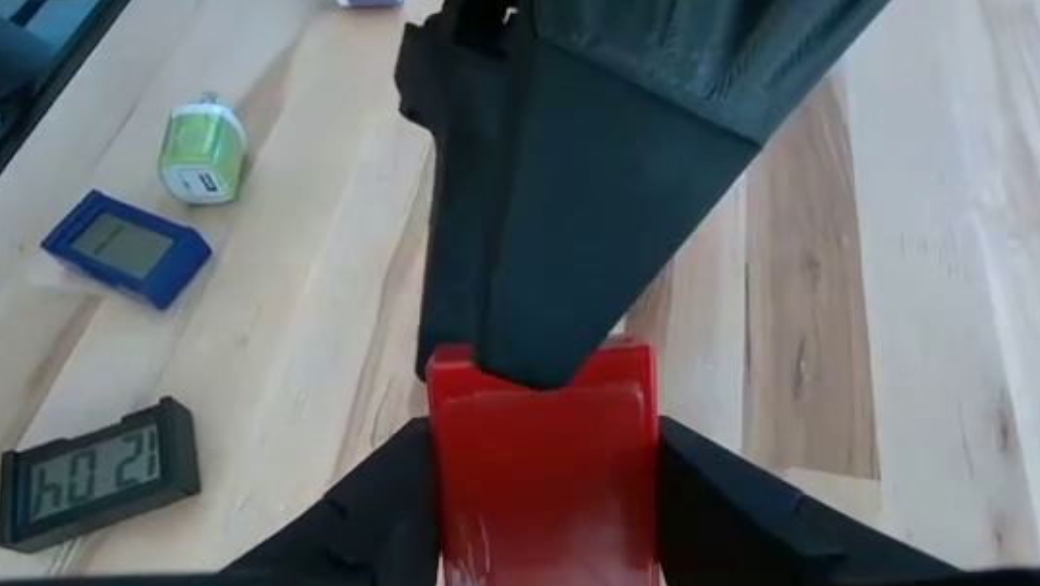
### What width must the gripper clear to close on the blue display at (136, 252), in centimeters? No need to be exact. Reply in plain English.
For the blue display at (136, 252), the width is 4 cm.

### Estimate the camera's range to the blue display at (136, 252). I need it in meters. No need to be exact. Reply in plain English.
The blue display at (136, 252) sits 0.27 m from the camera.

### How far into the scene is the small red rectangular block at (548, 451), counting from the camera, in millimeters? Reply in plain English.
The small red rectangular block at (548, 451) is at a depth of 93 mm.

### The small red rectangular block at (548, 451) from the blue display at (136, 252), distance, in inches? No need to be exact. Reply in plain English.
Straight-line distance, the small red rectangular block at (548, 451) to the blue display at (136, 252): 9 in.

